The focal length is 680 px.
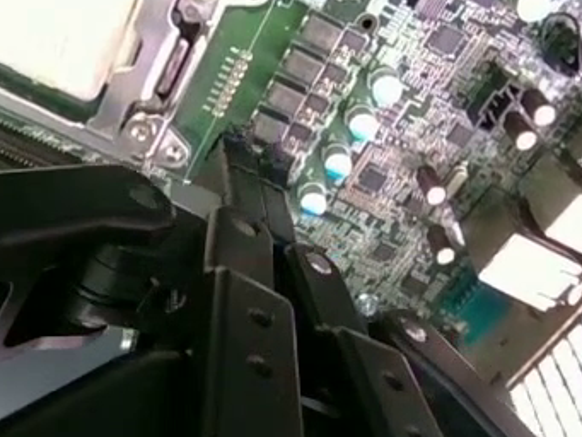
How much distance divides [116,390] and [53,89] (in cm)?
14.1

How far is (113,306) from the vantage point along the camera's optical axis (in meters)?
0.106

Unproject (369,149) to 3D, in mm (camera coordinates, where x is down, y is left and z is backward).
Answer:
(-21, -23, -210)

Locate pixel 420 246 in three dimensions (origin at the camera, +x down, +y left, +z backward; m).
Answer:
(0.009, -0.041, -0.227)

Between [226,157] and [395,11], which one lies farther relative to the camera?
[395,11]

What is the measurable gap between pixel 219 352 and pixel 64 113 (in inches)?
5.60

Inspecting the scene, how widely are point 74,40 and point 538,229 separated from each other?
0.456 ft

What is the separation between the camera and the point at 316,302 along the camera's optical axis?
0.367ft

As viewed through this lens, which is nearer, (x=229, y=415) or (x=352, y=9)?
(x=229, y=415)

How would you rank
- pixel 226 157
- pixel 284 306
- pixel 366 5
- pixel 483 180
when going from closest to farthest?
pixel 284 306
pixel 226 157
pixel 366 5
pixel 483 180

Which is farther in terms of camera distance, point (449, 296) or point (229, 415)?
point (449, 296)

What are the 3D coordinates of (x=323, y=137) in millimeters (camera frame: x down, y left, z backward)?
(-24, -9, -208)

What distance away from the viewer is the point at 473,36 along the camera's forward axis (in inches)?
7.61

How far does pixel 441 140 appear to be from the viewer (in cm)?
20.9

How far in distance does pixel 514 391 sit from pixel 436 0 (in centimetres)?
11.3

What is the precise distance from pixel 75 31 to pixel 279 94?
0.060 metres

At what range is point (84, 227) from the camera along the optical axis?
9.5 centimetres

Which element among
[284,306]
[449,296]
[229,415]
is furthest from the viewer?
[449,296]

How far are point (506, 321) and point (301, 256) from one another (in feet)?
0.396

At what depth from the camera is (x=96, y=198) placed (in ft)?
0.331

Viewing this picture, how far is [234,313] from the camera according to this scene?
8.8cm

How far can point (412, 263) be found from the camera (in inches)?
9.09

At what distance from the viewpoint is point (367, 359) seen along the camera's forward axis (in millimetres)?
97
